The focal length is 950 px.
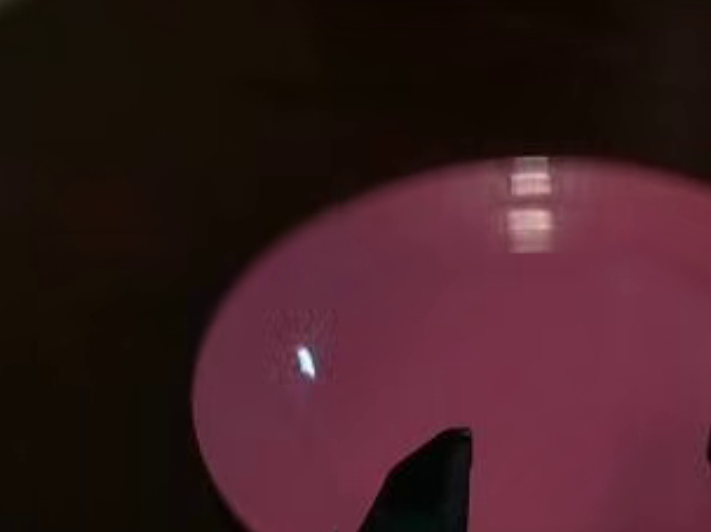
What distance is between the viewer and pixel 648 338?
0.295 meters

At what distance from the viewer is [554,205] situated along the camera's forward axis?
0.348 m

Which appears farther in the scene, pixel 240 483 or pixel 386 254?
pixel 386 254

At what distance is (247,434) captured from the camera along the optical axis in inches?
10.53

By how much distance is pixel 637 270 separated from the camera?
323mm

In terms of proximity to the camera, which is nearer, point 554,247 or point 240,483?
point 240,483

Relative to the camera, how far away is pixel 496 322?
12.42 inches

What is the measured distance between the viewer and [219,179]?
1.381ft

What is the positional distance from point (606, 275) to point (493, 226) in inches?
1.82

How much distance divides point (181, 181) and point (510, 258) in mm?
157

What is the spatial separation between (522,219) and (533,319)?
4.9cm

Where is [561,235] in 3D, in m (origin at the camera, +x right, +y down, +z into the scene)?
(0.076, -0.012, 0.342)

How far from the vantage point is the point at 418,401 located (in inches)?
11.47

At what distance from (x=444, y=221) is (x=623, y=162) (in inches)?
3.73

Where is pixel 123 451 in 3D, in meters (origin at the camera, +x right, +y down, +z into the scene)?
(-0.070, 0.057, 0.298)

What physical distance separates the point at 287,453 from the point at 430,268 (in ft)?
0.325

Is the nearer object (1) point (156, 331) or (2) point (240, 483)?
(2) point (240, 483)

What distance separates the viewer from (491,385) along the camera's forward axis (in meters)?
0.293

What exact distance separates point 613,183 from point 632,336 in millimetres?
73

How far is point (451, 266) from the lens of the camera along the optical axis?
0.337 metres

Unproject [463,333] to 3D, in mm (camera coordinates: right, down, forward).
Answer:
(36, 22, 314)
